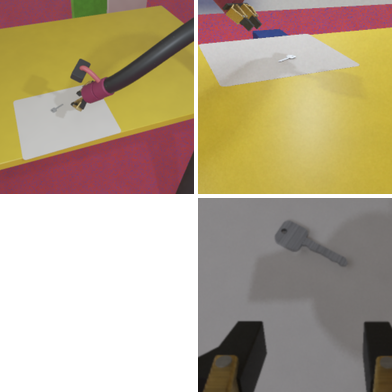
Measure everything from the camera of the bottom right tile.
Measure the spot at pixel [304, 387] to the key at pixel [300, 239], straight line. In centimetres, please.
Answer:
9.1 cm
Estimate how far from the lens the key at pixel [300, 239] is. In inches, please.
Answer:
7.8 in.
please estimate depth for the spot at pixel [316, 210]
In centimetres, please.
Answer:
Close to 21.0 cm.
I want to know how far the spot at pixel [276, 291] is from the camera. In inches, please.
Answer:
Maybe 7.5 in.
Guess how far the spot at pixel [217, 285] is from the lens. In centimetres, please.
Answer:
The depth is 19.1 cm.
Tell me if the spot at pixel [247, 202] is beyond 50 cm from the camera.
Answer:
no
